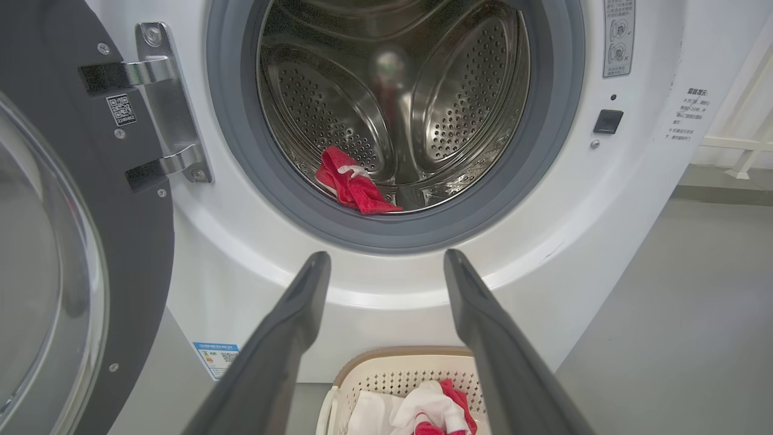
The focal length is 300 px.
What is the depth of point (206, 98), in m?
0.261
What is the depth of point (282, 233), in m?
0.343
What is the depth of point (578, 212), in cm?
31.6
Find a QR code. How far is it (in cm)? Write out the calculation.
Position in the image: (121, 110)
Opposite edges: (116, 95), (127, 124)
Apparent size = √((127 - 116)² + (124 - 95)²) = 31 px
Actual size ≈ 2.0 cm
Depth = focal length × actual size / apparent size = 300 × 2.0 / 31 = 19.4 cm
